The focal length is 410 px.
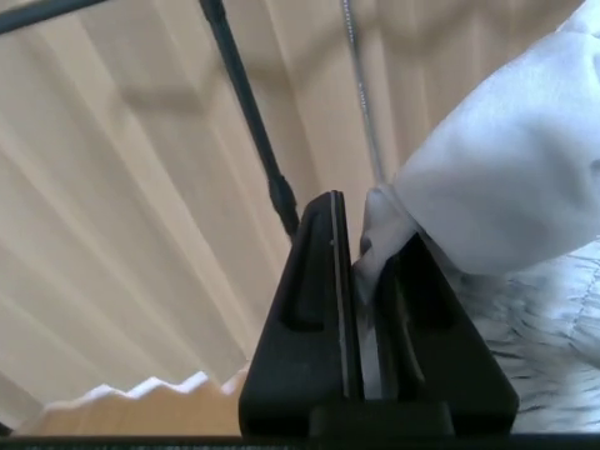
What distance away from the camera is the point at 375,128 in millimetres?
748

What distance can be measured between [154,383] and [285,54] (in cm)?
115.8

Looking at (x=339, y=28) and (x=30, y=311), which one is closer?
(x=339, y=28)

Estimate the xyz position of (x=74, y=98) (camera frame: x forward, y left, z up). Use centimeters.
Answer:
(75.6, 40.7, 23.0)

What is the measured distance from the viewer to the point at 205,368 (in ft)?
4.21

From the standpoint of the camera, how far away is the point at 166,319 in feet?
3.71

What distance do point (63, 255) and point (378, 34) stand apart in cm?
85.4

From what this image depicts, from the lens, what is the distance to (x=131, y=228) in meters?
0.94

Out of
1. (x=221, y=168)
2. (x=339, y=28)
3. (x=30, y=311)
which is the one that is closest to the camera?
(x=339, y=28)

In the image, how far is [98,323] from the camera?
1158mm

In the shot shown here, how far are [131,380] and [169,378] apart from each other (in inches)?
5.21

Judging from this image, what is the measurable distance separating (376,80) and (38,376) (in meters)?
1.42

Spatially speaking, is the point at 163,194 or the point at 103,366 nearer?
the point at 163,194

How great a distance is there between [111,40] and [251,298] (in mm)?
662

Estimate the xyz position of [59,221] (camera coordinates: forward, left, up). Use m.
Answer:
(0.919, 0.527, 0.007)

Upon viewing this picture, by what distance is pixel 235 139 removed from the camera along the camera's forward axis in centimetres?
77.3

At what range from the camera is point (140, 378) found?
1.36 m

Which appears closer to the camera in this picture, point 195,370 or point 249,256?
point 249,256

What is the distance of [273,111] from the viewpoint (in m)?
0.77

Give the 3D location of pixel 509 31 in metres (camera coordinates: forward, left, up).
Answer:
(0.671, -0.359, 0.332)

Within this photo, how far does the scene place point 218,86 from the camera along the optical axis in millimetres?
707

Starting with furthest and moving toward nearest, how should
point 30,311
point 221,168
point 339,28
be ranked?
1. point 30,311
2. point 221,168
3. point 339,28

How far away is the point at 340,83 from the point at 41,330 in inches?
42.92
